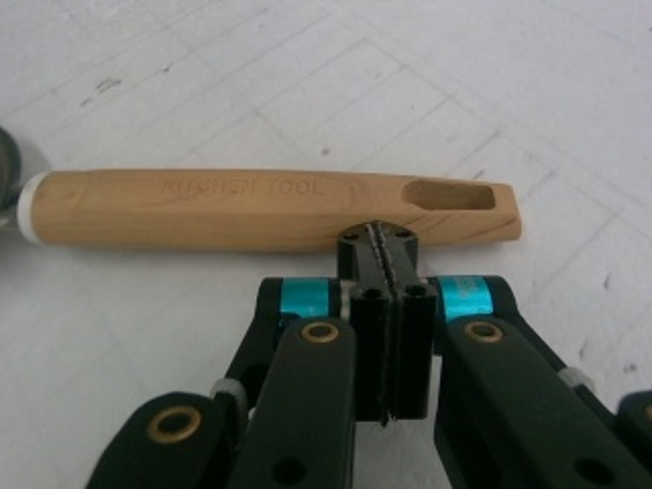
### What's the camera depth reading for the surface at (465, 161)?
0.126 m

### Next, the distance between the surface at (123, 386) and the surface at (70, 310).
0.026 m

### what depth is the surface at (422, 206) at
0.098 m

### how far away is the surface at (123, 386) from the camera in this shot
0.104 m

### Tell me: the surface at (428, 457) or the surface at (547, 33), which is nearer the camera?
the surface at (428, 457)

